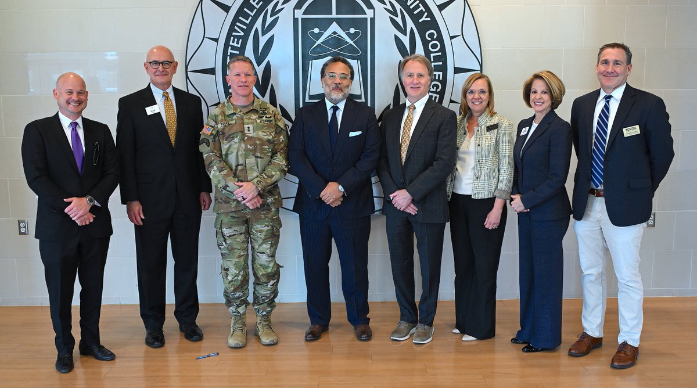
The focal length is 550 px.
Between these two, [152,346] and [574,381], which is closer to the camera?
[574,381]

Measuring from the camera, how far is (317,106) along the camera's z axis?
12.2 feet

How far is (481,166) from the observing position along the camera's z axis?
3.49m

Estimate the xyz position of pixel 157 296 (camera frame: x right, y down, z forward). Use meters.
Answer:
(-1.29, 0.69, 3.73)

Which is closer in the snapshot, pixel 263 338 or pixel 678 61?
pixel 263 338

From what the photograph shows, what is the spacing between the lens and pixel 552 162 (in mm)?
3316

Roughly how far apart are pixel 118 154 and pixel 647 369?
11.3 ft

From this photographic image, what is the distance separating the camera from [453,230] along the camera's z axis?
3713mm

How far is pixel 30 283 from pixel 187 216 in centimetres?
182

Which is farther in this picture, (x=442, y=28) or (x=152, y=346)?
(x=442, y=28)

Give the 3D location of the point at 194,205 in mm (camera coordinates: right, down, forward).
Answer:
(-1025, 79, 3701)

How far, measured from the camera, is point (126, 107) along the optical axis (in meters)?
3.55

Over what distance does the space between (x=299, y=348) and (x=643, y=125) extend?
2473mm

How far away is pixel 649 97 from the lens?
10.5 feet

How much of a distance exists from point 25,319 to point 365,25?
3417 millimetres

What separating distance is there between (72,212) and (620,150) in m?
3.15

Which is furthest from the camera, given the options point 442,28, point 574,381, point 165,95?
point 442,28

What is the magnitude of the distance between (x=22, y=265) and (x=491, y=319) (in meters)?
3.69

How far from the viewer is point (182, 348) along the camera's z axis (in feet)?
11.8

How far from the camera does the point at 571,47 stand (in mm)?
4344

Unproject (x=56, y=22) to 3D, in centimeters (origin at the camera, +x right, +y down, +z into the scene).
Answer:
(-225, -132, 427)

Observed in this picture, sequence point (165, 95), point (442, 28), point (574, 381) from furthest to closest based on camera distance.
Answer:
point (442, 28) > point (165, 95) > point (574, 381)

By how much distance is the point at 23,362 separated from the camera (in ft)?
11.2
